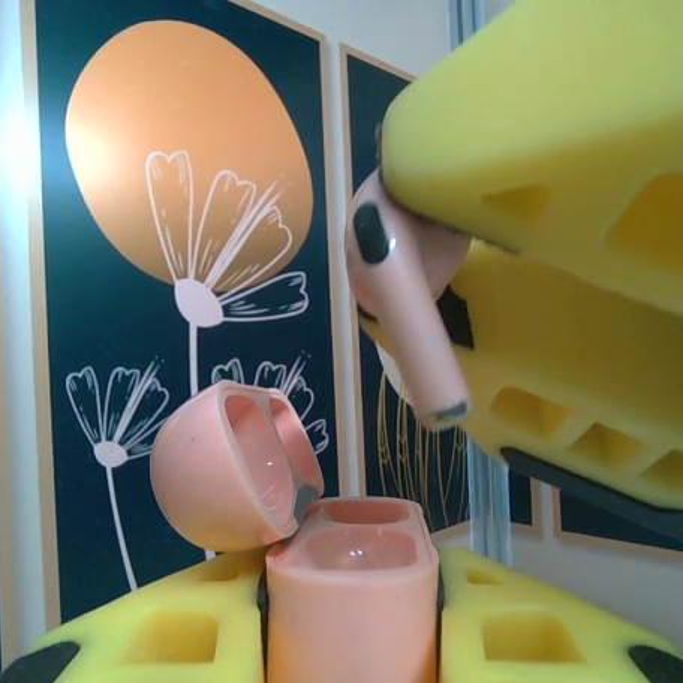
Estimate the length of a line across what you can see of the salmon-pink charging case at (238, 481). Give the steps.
Physical size: about 2.0 cm
Edge pixels: (198, 395), (268, 544)
Size in pixels = sqrt((268 - 198)^2 + (544 - 395)^2) = 165 px
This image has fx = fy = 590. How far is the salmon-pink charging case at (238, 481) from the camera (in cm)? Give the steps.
Depth = focal length * physical size / size in pixels = 590 * 2.0 / 165 = 7.2 cm
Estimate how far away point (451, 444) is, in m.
0.830
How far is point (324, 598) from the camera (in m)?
0.064
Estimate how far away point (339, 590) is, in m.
0.063
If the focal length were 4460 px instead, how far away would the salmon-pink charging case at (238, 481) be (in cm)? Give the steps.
Depth = focal length * physical size / size in pixels = 4460 * 2.0 / 165 = 54.1 cm
